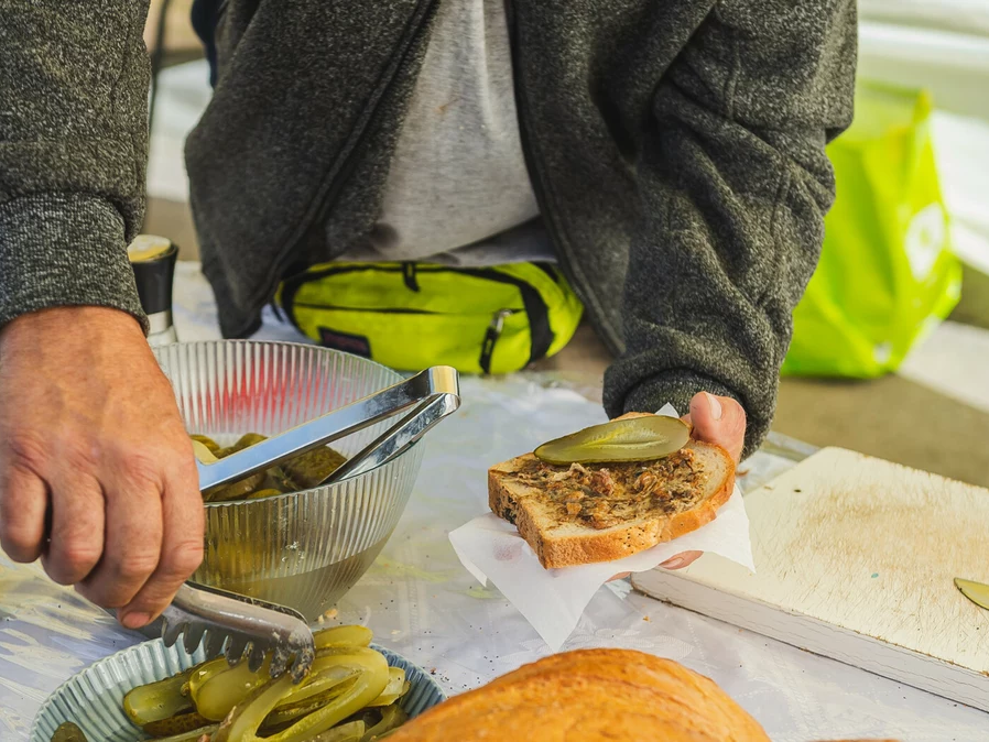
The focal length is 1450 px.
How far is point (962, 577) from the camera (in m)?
0.78
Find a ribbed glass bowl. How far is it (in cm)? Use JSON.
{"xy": [296, 521], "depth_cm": 69.0}
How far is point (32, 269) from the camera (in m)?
0.65
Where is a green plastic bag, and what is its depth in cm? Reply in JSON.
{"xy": [878, 243], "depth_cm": 175.3}
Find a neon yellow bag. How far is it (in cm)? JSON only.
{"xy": [435, 312], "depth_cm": 102.7}
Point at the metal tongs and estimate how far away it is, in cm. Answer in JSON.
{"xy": [261, 615], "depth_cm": 64.0}
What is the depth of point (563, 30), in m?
0.89
